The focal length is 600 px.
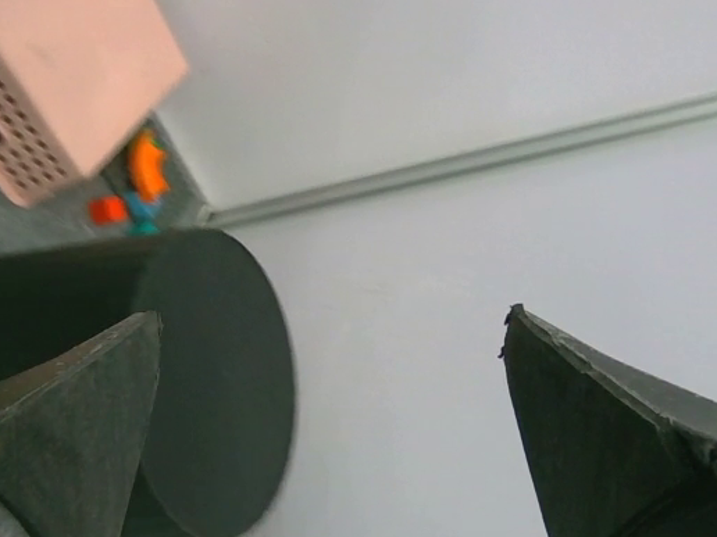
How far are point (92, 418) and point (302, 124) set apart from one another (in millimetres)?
742

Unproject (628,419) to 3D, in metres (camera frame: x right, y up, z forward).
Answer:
(0.039, -0.022, 0.088)

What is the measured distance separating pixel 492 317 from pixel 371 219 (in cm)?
26.0

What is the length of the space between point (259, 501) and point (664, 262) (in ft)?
1.41

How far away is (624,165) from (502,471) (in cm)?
42.0

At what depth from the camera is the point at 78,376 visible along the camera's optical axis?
0.328 ft

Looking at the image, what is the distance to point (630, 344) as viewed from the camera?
1.681ft

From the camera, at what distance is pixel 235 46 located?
75.5 centimetres

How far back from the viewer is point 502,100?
76.0 cm

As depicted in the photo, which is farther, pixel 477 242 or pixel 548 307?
pixel 477 242

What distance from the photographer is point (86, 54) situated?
561 mm

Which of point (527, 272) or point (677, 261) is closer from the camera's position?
point (677, 261)

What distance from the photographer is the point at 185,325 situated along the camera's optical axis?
12.92 inches

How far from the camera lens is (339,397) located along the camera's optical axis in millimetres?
572

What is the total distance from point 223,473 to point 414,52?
57.0cm

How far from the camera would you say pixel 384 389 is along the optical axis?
0.56 metres

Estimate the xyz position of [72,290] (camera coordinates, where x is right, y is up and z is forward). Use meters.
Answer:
(-0.151, -0.012, 0.311)

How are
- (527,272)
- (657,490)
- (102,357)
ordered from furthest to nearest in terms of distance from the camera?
(527,272), (102,357), (657,490)

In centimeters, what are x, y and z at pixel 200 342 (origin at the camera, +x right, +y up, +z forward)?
(-9.0, -4.2, 33.9)

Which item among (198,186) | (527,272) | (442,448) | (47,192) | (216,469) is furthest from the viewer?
(198,186)

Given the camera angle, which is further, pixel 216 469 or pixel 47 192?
pixel 47 192

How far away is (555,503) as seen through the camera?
117mm

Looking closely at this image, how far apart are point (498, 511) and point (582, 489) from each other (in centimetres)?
36.7
